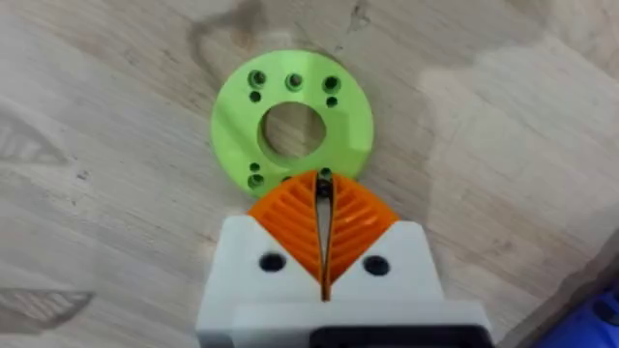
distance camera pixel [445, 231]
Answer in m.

about 0.238 m

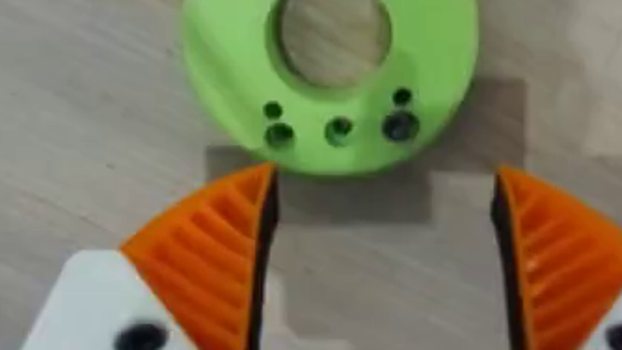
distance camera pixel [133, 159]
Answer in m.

about 0.237 m

